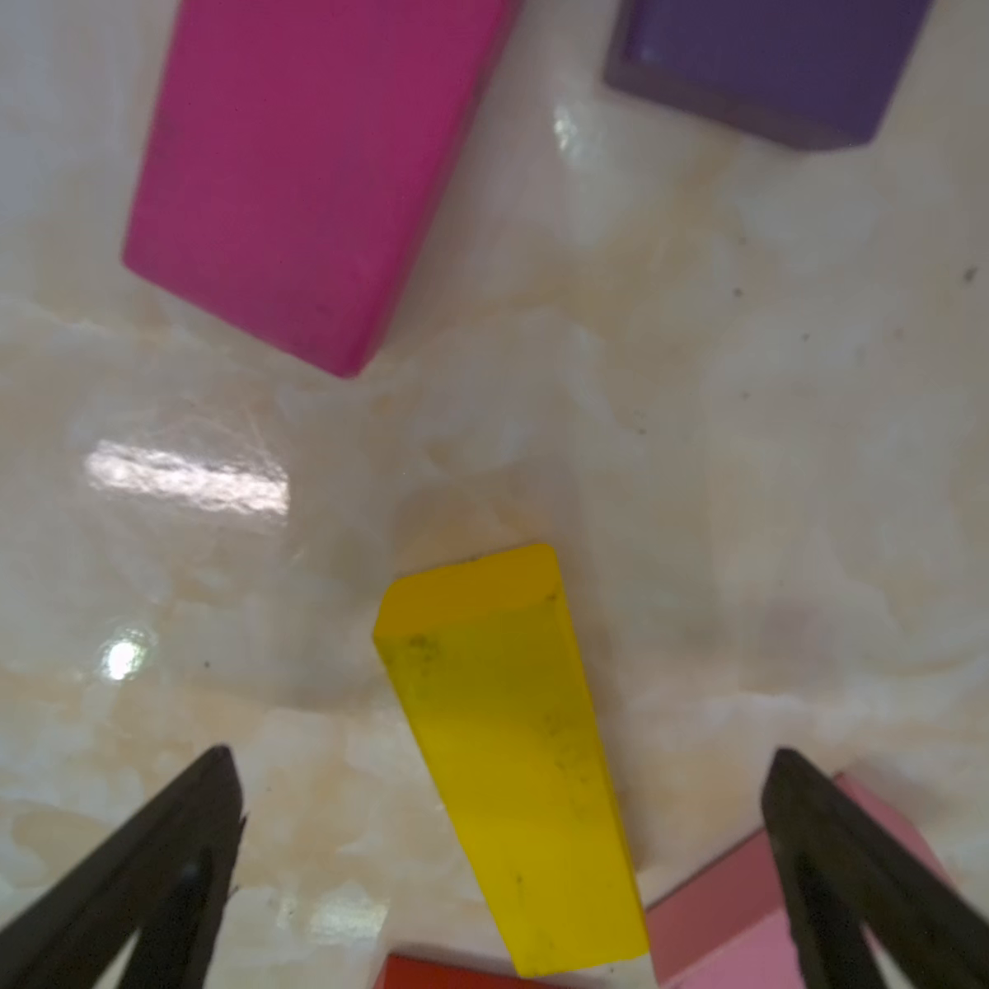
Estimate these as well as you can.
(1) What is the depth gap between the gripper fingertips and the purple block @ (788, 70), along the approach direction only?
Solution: 1.0 cm forward.
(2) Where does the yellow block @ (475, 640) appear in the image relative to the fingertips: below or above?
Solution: In the image, the yellow block @ (475, 640) is above the fingertips.
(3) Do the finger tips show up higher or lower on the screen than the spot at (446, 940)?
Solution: In the image, the finger tips appear higher than the spot at (446, 940).
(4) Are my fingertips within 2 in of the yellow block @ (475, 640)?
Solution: yes
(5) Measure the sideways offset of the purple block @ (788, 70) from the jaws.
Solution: That's 2.9 cm to the right.
